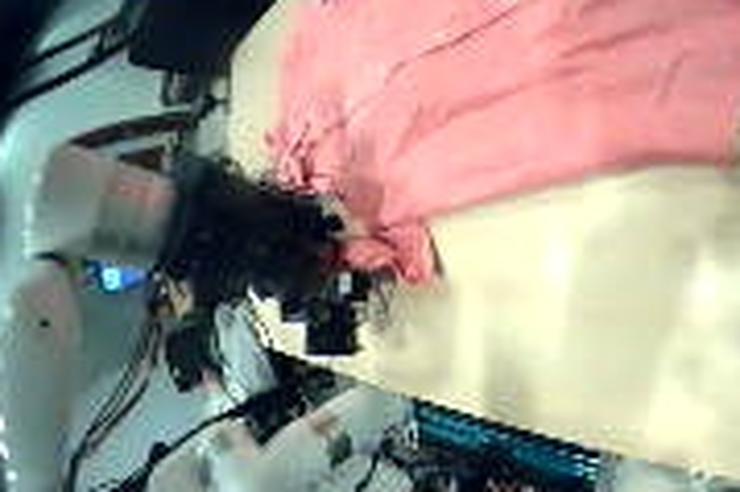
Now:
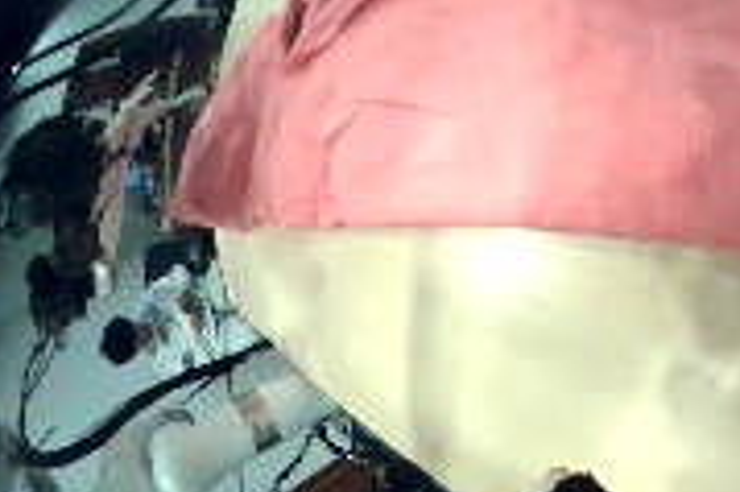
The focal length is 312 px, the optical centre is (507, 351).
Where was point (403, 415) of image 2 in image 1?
[484, 370]
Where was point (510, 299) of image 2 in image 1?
[572, 213]
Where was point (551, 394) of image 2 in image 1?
[623, 279]
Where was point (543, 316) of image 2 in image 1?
[601, 216]
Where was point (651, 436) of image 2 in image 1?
[710, 282]
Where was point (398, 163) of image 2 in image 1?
[458, 141]
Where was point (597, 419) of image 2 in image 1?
[665, 285]
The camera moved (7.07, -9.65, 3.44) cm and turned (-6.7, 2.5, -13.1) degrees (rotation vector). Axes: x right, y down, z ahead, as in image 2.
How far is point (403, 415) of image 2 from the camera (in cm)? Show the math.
Match in image 1: (484, 370)
Lens distortion: small
With the camera's turn undone = (484, 370) rotated by (6.7, -2.5, 13.1) degrees = (471, 326)
Shift in y = 326 - 415 = -89 px
Pixels from centre = 326 - 351 = -25 px
Depth = (focal length * move down - pixels from centre * move ahead) / shift = (312 * (-9.65) - (-25) * 3.44) / (-89) = (-3010.8 - (-86)) / (-89) = -2924.8 / (-89) = 32.9 cm
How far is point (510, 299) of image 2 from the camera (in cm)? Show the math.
Match in image 1: (572, 213)
Lens distortion: too large to triangulate
Depth ~ 20.1 cm
